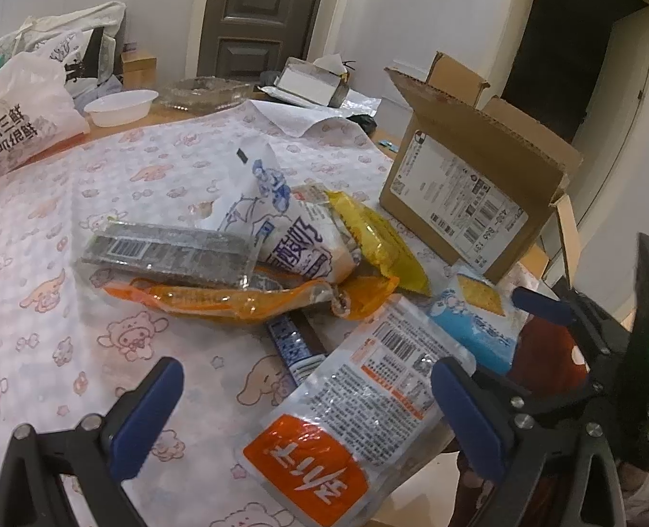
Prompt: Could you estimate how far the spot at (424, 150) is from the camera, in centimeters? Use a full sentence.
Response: The spot at (424, 150) lies at roughly 25.0 centimeters from the camera.

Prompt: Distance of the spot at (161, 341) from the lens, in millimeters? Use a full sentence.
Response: Along the camera's viewing axis, the spot at (161, 341) is 151 millimeters out.

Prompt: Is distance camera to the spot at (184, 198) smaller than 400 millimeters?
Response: yep

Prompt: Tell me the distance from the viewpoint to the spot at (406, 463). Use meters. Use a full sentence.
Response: Measured from the camera, the spot at (406, 463) is 0.125 meters away.

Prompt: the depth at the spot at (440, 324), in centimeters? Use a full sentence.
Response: From where the picture was taken, the spot at (440, 324) is about 16.6 centimeters away.

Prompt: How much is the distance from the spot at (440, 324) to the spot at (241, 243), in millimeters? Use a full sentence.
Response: The actual distance between the spot at (440, 324) and the spot at (241, 243) is close to 135 millimeters.

